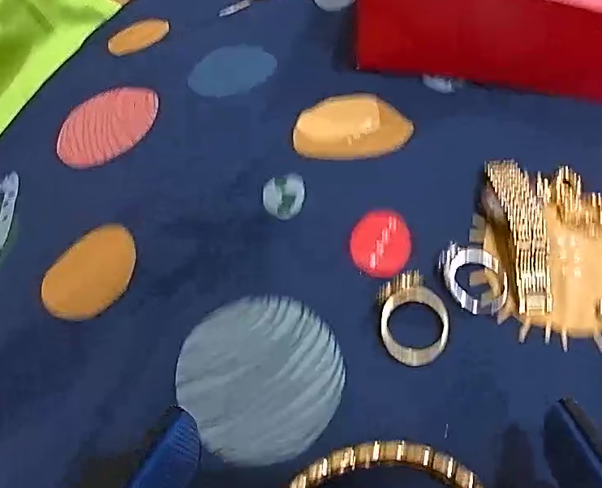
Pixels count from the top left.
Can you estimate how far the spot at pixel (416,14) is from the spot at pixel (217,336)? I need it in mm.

144 millimeters.

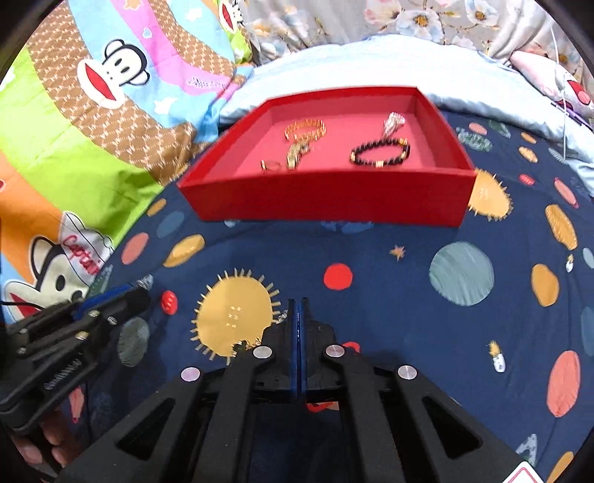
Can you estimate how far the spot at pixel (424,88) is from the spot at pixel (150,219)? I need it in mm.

468 millimeters.

